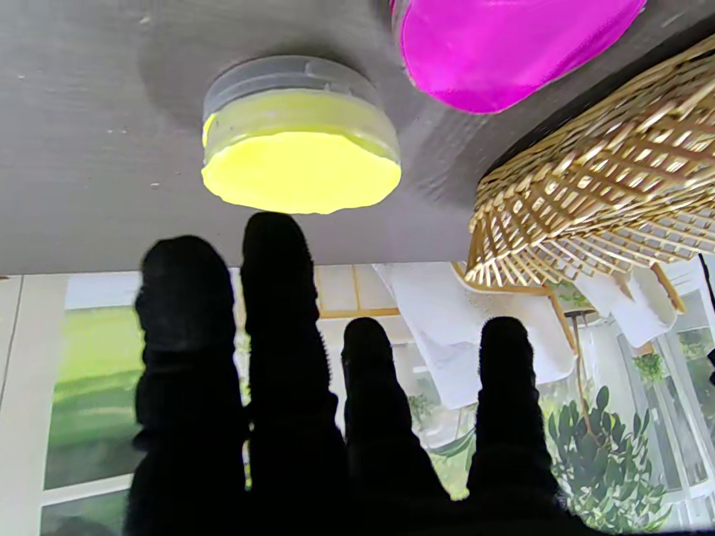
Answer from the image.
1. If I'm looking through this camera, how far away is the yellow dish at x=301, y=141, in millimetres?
It's roughly 165 mm from the lens.
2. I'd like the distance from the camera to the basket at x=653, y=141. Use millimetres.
175 mm.
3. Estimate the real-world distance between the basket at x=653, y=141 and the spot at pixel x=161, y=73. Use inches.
The distance is about 8.4 in.
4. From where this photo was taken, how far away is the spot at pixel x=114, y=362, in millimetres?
That's 442 mm.
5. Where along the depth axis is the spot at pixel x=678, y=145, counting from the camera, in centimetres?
Maybe 16.6 cm.
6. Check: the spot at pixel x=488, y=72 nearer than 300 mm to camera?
Yep.
